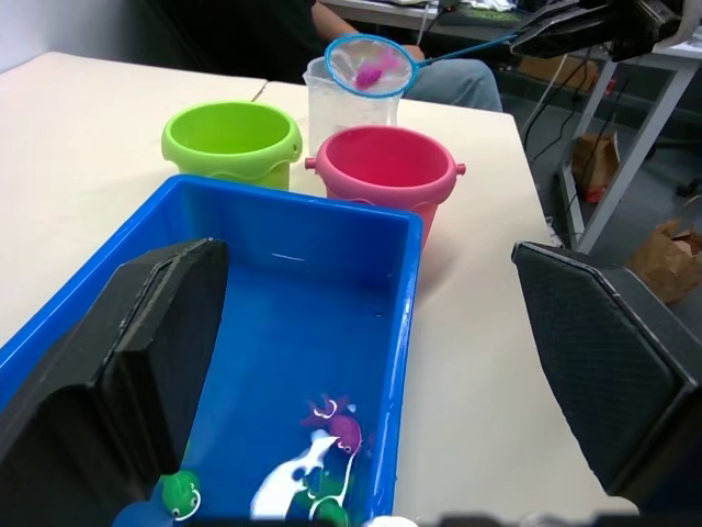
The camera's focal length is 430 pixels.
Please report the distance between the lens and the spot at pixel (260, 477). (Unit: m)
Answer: 0.231 m
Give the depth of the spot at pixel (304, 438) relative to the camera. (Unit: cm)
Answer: 24.8 cm
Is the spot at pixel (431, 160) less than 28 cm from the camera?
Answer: No
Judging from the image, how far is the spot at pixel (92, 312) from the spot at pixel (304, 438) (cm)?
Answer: 20.7 cm
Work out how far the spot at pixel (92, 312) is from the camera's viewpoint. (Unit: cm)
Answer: 6.4 cm
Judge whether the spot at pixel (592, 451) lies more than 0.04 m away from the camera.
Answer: Yes
